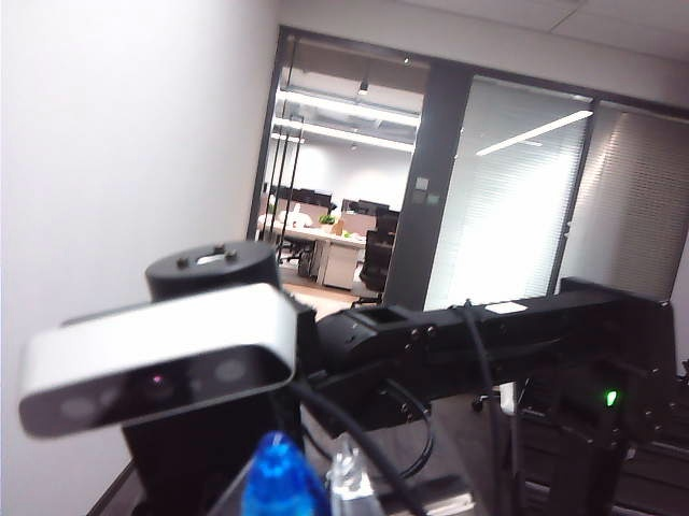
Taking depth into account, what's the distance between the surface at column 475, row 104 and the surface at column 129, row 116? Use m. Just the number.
2.60
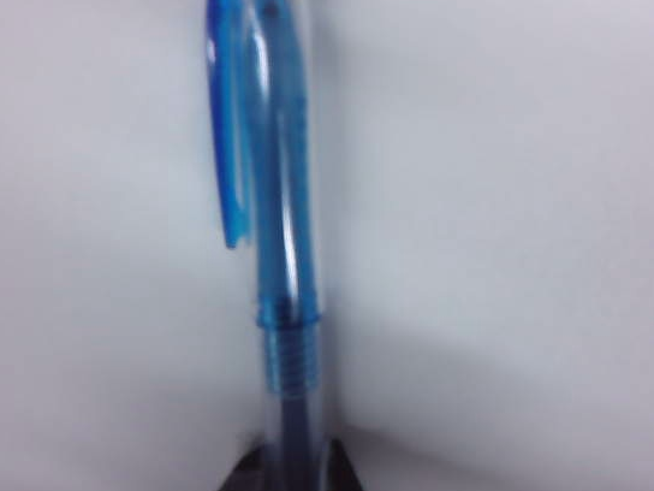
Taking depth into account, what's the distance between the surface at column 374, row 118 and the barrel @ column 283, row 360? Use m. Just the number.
0.04
